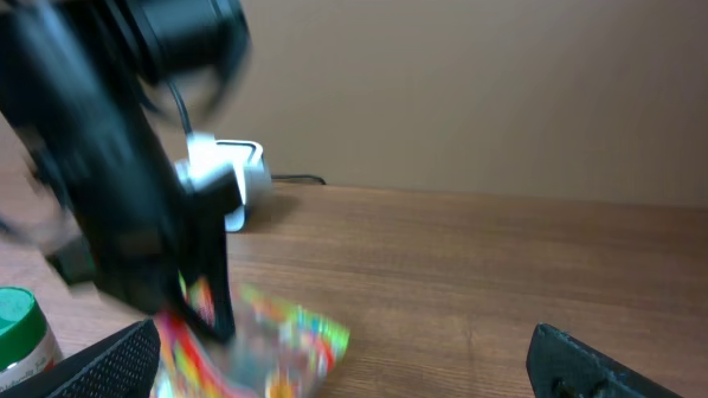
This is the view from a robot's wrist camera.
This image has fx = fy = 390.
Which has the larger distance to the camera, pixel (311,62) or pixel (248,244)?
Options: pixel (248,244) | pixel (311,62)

pixel (311,62)

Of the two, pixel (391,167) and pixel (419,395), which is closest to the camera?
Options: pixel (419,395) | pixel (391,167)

pixel (419,395)

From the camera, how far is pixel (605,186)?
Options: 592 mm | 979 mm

592 mm

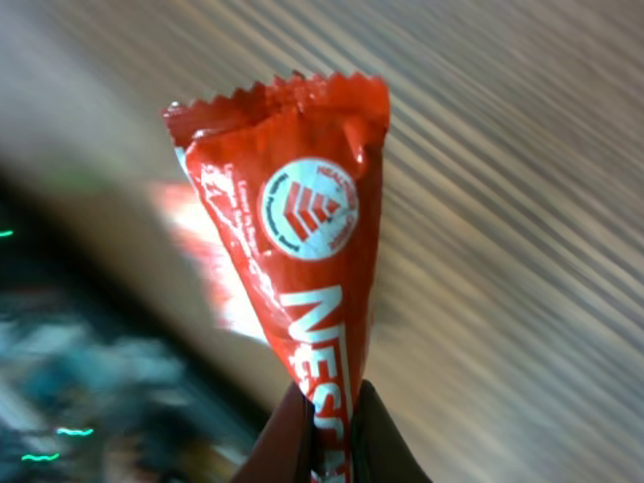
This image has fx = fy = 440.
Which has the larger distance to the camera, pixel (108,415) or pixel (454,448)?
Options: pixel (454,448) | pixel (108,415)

pixel (108,415)

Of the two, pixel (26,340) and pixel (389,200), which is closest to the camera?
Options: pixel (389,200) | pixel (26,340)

pixel (389,200)

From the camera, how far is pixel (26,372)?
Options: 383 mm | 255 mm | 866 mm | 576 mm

255 mm

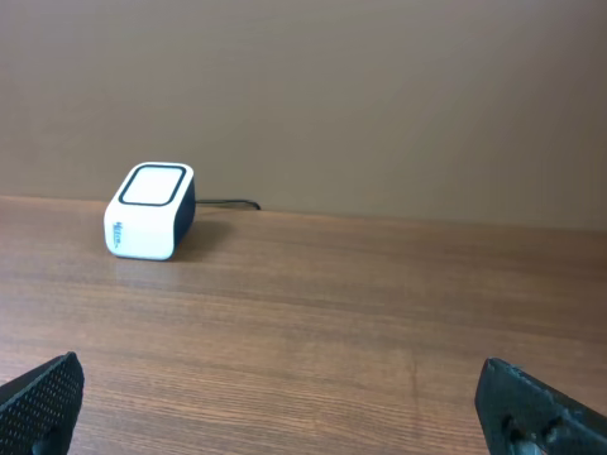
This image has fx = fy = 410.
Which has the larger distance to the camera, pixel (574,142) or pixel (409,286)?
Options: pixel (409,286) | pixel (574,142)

pixel (574,142)

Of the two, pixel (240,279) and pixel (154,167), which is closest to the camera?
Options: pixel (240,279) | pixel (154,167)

pixel (240,279)

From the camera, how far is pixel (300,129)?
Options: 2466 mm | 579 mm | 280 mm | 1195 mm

579 mm

